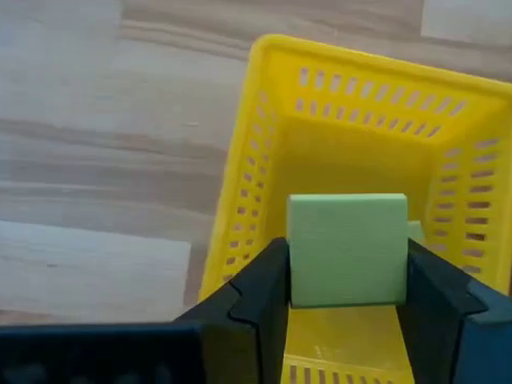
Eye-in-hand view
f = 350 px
[request] To tow the yellow basket @ 361,123 further from the centre of the photo, which side of it should the rope be tied to, left or right?
[reply] right
[request] If you stood in front of the camera looking at it, would the light green block @ 347,228 be on your right?
[reply] no
[request] Trimming one side off the image so that the light green block @ 347,228 stays in, which side goes, the right or left?
[reply] left
